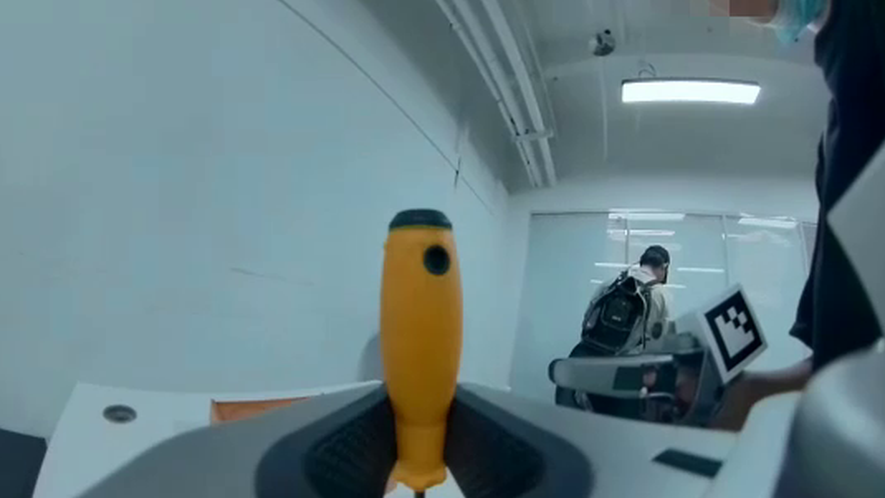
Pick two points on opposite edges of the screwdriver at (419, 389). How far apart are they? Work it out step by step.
Physical span ≈ 2.5 cm
Edges: (387, 389), (454, 389)
Apparent span = 454 - 387 = 67 px
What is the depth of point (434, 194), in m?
1.605
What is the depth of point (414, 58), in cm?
138.8
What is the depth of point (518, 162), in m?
2.909
